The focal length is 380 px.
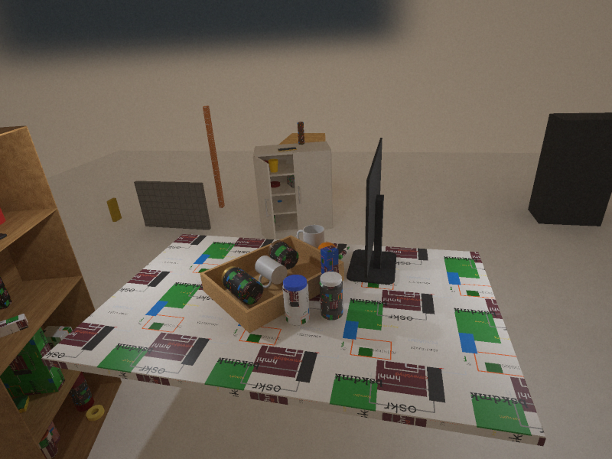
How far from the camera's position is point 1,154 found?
1.370 m

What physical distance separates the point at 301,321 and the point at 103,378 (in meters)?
1.326

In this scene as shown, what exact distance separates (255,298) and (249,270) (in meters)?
0.209

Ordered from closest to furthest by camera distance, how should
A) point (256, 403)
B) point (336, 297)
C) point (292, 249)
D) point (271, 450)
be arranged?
point (336, 297)
point (292, 249)
point (271, 450)
point (256, 403)

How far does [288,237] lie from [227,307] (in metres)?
0.419

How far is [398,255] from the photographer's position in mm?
1479

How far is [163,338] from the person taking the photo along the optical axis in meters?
1.115

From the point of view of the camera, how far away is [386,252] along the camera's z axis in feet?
4.873

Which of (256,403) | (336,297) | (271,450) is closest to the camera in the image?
(336,297)

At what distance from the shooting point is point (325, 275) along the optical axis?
1125 mm

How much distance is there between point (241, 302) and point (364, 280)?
0.431m

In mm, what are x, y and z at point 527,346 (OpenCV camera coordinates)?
(1163, 613, 1970)

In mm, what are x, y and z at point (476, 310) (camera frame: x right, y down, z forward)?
(523, 250, 1153)

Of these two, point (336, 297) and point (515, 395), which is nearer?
point (515, 395)

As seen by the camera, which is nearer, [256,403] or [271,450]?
[271,450]

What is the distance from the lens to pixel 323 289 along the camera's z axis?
1104mm

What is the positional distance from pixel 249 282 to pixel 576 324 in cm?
194.6

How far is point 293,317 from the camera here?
43.97 inches

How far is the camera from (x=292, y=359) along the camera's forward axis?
1.014 m

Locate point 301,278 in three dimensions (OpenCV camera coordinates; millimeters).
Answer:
(-15, 146, 1110)

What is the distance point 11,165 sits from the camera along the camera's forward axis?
138.9 centimetres

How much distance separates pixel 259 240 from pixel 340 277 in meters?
0.630
